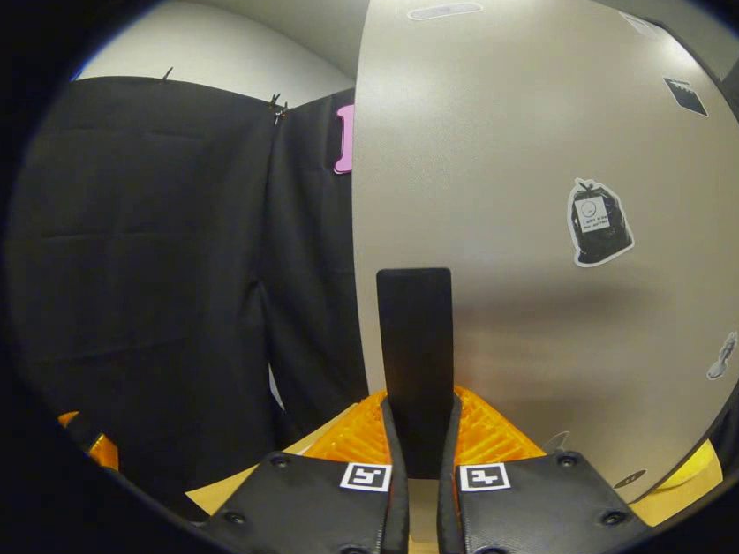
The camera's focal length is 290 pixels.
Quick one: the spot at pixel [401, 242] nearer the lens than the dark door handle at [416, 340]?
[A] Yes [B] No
B
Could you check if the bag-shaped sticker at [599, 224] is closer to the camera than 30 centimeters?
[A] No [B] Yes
B
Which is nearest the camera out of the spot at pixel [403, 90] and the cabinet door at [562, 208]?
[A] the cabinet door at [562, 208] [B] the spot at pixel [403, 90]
A
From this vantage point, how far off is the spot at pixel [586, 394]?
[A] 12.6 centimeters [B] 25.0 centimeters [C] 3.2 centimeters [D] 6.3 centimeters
A
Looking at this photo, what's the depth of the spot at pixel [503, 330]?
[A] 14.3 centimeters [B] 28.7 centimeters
A
